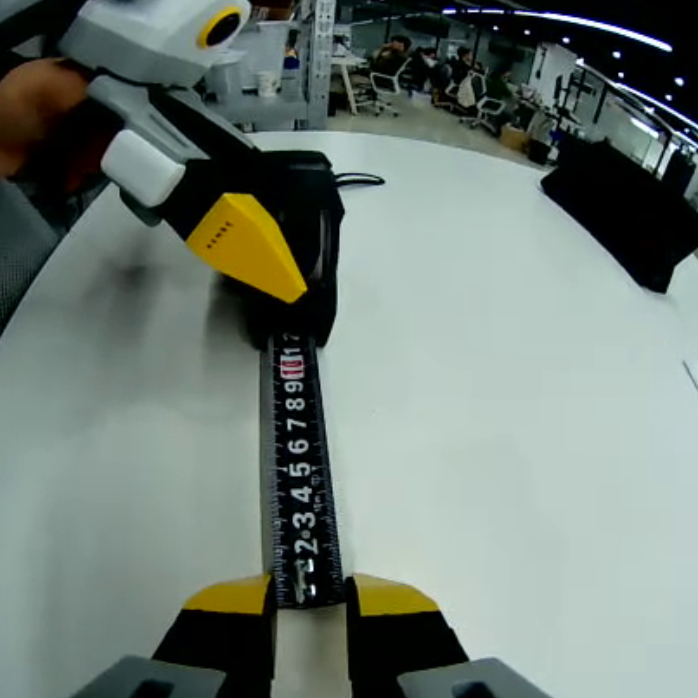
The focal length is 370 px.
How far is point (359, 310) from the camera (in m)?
0.204
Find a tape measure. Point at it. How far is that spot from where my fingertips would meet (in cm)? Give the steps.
Where the fingertips would meet: at (310, 572), depth ≈ 12.5 cm
Tape measure: at (307, 568), depth ≈ 11.6 cm
Forward = object depth - fingertip depth = 11.6 - 12.5 = -0.9 cm
Right of the fingertips ≈ -0.1 cm
Down from the fingertips ≈ -0.6 cm
Straight-line distance = √(forward² + right² + down²) = √((-0.9)² + (-0.1)² + (-0.6)²) = 1.1 cm
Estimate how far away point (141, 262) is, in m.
0.233
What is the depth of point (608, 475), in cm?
14.7
